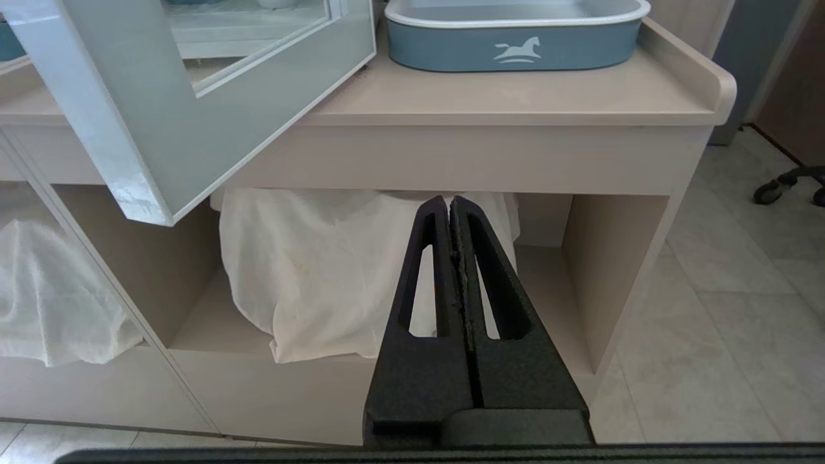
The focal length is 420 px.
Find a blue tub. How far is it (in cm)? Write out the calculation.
Pixel: (454, 36)
Edges: (388, 36), (637, 36)
Apparent size = 637 - 388 = 249 px
Actual size ≈ 30.9 cm
Depth = focal length · actual size / apparent size = 420 · 30.9 / 249 = 52.1 cm
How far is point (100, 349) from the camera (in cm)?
82.9
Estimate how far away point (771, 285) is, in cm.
142.6
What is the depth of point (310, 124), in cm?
46.0
